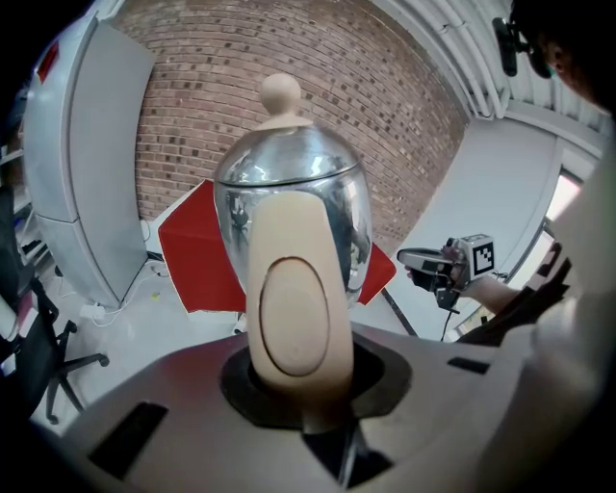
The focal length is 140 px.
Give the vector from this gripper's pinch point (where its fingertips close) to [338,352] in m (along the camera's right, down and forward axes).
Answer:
(0.007, 0.000, -0.046)

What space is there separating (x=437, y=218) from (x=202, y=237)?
2.080 meters

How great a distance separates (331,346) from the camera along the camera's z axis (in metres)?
0.063

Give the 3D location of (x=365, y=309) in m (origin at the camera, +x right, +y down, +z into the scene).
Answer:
(0.602, 0.666, 1.432)

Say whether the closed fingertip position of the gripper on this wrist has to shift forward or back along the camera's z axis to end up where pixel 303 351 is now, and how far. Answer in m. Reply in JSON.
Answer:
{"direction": "back", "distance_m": 0.048}

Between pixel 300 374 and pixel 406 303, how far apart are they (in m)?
1.903

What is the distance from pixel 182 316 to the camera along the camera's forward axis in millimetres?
711

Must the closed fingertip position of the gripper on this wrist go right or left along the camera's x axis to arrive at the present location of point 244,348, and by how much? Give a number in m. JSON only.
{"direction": "left", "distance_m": 0.044}

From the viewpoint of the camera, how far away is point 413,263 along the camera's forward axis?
0.241 meters

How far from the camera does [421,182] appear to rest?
1233mm

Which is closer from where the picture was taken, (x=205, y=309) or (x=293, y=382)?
(x=293, y=382)

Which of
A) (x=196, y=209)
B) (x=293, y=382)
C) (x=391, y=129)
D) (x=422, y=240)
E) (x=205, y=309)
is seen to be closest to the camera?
(x=293, y=382)

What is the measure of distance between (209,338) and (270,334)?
1010 millimetres

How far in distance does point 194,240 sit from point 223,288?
25.4 centimetres

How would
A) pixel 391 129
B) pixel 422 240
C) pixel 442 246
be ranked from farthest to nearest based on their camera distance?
1. pixel 422 240
2. pixel 442 246
3. pixel 391 129

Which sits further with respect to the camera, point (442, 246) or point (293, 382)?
point (442, 246)

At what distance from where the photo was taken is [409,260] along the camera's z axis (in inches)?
9.67

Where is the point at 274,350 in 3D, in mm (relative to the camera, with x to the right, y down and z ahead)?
(-17, 51, 63)

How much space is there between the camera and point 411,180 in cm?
119.3

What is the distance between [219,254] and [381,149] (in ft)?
4.256

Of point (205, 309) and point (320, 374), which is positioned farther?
point (205, 309)

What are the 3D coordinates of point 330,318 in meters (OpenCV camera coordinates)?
(0.011, 0.035, 0.067)

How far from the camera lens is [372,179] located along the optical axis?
43.39 inches

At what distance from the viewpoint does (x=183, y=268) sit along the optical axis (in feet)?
1.456

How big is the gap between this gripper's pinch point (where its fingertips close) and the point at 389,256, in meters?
2.013

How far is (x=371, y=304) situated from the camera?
152.1cm

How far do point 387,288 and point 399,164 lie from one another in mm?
1455
